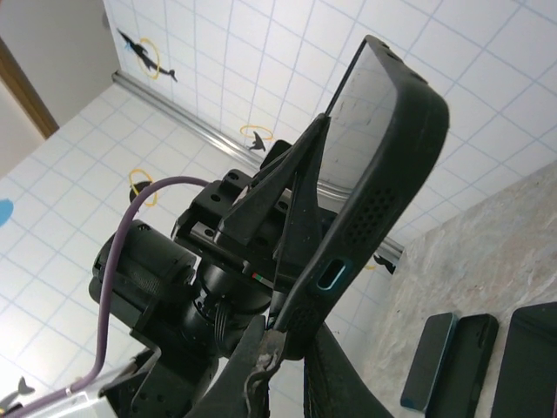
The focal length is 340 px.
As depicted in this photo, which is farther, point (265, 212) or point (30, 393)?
point (30, 393)

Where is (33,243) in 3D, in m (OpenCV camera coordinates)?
(-0.574, 0.078, 0.778)

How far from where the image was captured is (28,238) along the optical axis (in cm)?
78.0

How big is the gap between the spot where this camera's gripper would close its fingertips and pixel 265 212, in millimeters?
96

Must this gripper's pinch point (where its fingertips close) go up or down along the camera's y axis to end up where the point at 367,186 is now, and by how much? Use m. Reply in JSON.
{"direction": "up", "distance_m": 0.039}

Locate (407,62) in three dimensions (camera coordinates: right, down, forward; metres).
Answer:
(0.198, -0.231, 0.532)

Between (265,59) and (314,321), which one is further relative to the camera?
(265,59)

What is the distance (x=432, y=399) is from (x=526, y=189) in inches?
13.83

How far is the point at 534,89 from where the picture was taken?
46.5 cm

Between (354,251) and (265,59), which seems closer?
(354,251)

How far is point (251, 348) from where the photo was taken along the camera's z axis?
0.238ft

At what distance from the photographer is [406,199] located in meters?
0.059

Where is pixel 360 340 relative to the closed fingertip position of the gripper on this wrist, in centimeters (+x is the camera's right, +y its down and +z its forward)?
(19.4, 29.2, 75.0)

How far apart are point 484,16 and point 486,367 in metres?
0.433

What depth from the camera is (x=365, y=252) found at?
2.61 inches

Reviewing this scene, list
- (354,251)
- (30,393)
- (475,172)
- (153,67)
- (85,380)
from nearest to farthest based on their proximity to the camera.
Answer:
(354,251) < (85,380) < (475,172) < (30,393) < (153,67)

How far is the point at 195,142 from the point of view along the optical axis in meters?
0.961

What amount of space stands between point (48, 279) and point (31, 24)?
145.4cm

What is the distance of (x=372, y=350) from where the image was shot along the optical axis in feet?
2.305

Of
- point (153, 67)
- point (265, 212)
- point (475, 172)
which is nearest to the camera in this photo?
point (265, 212)

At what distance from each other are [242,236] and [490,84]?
488 millimetres

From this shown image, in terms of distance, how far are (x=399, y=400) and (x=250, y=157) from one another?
0.674 m

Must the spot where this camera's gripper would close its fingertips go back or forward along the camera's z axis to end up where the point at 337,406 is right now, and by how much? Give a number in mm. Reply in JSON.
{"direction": "back", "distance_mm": 41}

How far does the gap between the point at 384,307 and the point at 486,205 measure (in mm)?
319

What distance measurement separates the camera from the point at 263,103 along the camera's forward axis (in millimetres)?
778

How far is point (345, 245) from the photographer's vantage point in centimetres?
6.5

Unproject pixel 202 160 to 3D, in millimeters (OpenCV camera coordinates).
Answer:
(-220, -135, 945)
